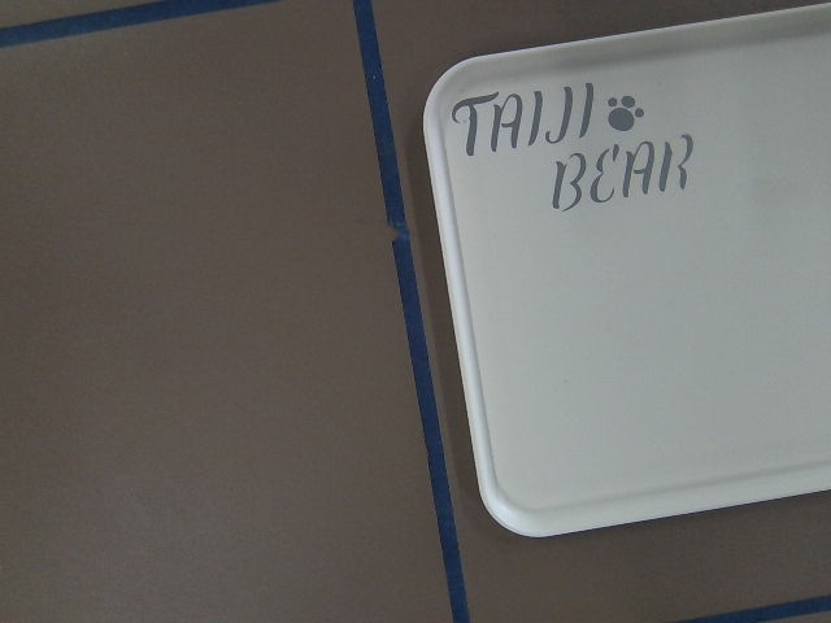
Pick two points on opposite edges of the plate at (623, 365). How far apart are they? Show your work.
Actual size ≈ 26.9 cm
Edge pixels: (621, 36), (696, 511)
Apparent size = √((696 − 621)² + (511 − 36)²) = 481 px
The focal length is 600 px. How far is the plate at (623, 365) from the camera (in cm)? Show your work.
Distance = focal length × actual size ÷ apparent size = 600 × 26.9 ÷ 481 = 33.6 cm
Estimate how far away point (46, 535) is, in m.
0.350
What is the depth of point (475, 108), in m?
0.328
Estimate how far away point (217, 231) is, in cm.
33.5
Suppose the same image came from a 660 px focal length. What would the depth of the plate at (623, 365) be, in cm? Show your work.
Distance = focal length × actual size ÷ apparent size = 660 × 26.9 ÷ 481 = 36.9 cm
